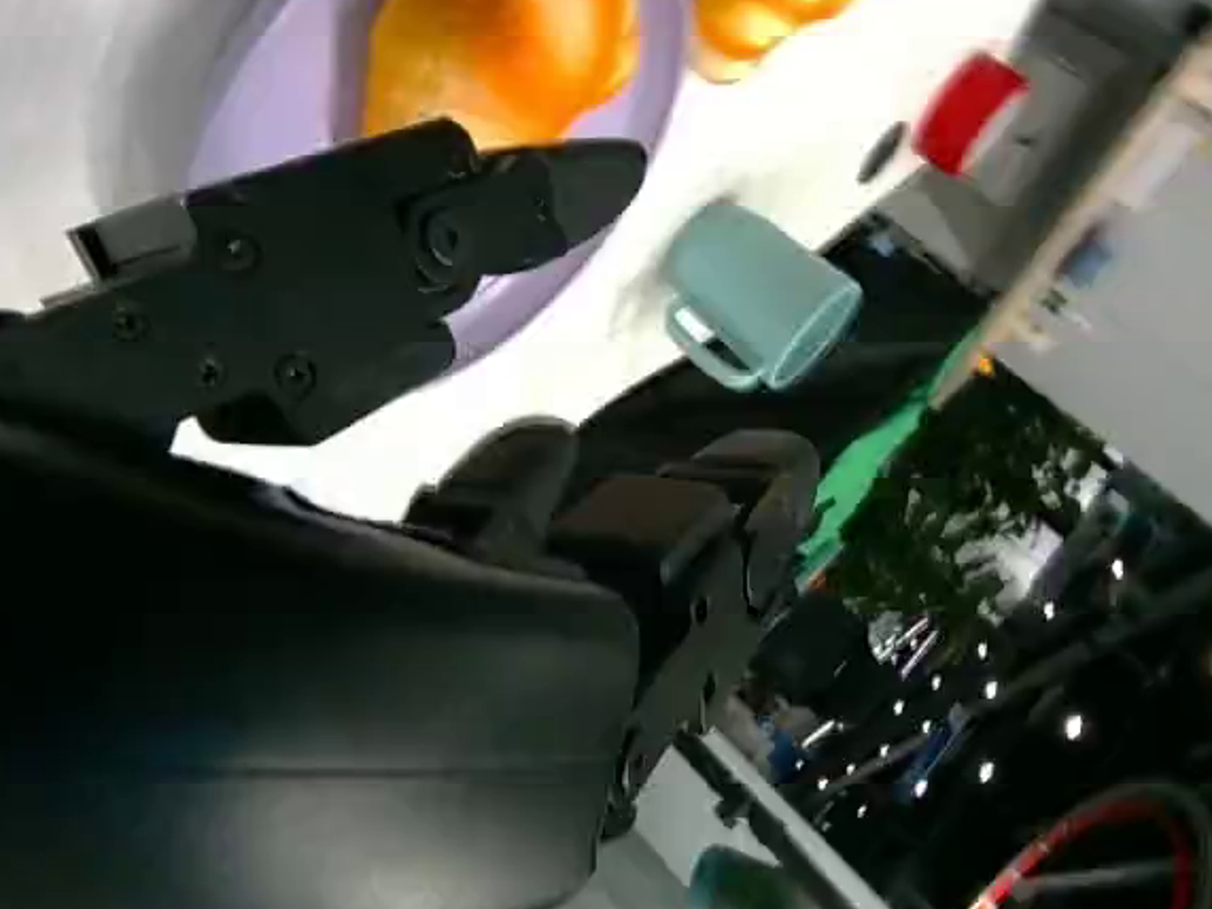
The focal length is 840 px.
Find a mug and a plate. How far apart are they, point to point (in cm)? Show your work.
Mug: at (771, 298), depth ≈ 46.4 cm
Plate: at (285, 100), depth ≈ 22.2 cm
Difference in the image plane ≈ 16.5 cm
Depth difference = 46.4 - 22.2 = 24.2 cm
Straight-line distance = sqrt(difference in the image plane^2 + depth difference^2) = sqrt(16.5^2 + 24.2^2) = 29.3 cm
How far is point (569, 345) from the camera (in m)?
0.47
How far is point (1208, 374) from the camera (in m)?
2.17
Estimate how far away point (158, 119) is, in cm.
20.7
